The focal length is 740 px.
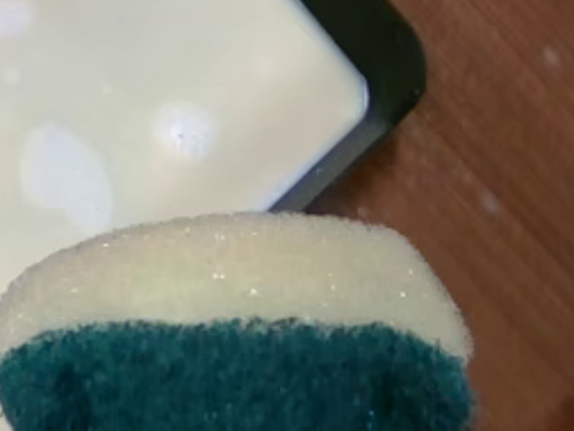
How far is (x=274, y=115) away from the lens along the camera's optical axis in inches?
13.13

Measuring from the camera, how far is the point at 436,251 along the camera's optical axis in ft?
1.159

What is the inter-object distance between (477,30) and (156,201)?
19.0 cm

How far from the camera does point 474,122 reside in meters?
0.378

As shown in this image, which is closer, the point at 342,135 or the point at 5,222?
the point at 5,222

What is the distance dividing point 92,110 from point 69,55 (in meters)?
0.025

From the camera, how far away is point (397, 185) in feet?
1.162

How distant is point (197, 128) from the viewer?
12.57 inches

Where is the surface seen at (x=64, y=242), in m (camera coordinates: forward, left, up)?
(0.288, 0.089, -0.011)

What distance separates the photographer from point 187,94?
321 mm

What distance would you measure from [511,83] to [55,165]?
0.230 metres

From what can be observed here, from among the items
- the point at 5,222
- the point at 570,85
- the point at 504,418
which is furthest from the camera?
the point at 570,85

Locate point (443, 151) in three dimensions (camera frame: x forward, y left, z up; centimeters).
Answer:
(36.7, -7.3, 2.9)

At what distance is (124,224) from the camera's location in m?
0.299

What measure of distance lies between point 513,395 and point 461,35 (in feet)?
0.580

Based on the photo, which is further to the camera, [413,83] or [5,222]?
[413,83]

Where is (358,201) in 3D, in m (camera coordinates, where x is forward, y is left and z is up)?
(0.345, -0.032, 0.005)

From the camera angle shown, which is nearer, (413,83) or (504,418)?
(413,83)

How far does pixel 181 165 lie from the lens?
31.3cm

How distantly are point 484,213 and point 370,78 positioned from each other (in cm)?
8.6

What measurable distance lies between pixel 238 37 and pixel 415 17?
96mm

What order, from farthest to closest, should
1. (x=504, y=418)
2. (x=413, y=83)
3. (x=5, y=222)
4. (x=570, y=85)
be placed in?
(x=570, y=85), (x=504, y=418), (x=413, y=83), (x=5, y=222)

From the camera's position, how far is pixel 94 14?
1.031ft
